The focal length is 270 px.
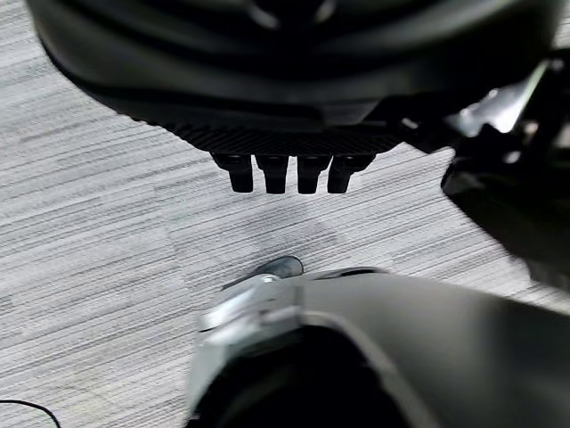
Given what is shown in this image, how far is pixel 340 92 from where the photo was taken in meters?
0.051

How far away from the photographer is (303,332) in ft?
0.702

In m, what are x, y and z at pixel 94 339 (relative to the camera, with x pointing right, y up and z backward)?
(-0.402, -0.228, -0.540)

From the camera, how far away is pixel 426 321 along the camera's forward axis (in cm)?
16.2

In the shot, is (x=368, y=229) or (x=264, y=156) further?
(x=368, y=229)

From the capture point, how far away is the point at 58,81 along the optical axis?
1.801 ft

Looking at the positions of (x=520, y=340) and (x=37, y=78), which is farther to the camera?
(x=37, y=78)

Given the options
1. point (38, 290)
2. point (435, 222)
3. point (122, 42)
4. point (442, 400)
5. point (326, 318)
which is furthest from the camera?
point (435, 222)

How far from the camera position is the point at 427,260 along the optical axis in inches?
26.38

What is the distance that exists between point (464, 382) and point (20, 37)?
35.06 inches

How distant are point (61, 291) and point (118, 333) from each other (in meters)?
0.135

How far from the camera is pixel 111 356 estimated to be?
54.4 cm

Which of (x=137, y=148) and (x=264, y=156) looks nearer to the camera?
(x=264, y=156)

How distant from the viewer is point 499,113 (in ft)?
0.277

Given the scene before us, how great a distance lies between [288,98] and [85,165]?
663 millimetres

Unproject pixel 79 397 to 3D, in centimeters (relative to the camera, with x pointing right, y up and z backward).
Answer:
(-42.8, -34.0, -53.0)

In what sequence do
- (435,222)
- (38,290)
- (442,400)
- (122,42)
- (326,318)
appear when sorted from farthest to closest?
(435,222), (38,290), (326,318), (442,400), (122,42)

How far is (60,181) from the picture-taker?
1.778ft

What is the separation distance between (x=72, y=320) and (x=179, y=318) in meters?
0.200

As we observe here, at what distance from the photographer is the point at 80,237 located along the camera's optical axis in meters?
0.543

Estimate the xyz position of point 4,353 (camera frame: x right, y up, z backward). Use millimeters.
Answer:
(-565, -249, -512)

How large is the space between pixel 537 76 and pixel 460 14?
6.8 cm

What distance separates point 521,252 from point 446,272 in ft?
2.118
